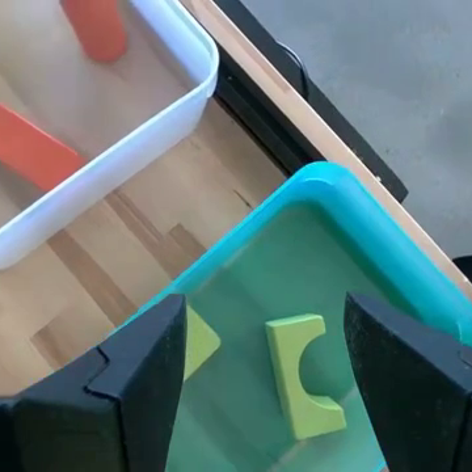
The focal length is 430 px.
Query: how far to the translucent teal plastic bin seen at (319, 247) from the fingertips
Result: roughly 0.166 meters
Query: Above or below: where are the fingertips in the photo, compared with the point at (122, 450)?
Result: above
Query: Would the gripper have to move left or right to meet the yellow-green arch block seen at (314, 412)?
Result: right
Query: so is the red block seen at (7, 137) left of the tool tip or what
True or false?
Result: true
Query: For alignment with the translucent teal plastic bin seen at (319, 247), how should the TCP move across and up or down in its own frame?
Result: 0.046 meters to the right / 0.044 meters down
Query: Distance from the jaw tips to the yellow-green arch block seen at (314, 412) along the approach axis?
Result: roughly 0.086 meters
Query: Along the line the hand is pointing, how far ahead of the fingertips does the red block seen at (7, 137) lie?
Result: roughly 0.160 meters
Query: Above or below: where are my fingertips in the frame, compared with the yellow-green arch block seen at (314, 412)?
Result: above
